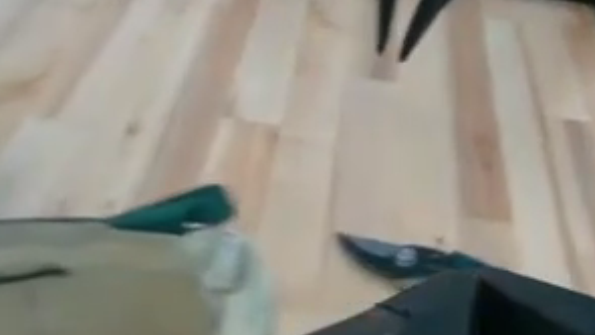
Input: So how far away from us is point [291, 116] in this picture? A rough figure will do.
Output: 21 inches
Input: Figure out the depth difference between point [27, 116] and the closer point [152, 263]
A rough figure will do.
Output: 10 inches
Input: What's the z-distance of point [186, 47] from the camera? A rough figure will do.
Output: 23 inches
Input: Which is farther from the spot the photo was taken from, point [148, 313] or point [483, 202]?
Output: Point [483, 202]
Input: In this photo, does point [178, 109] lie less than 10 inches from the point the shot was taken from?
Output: Nope
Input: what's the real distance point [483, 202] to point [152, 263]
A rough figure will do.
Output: 11 inches
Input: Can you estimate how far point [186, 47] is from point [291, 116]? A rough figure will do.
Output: 5 inches
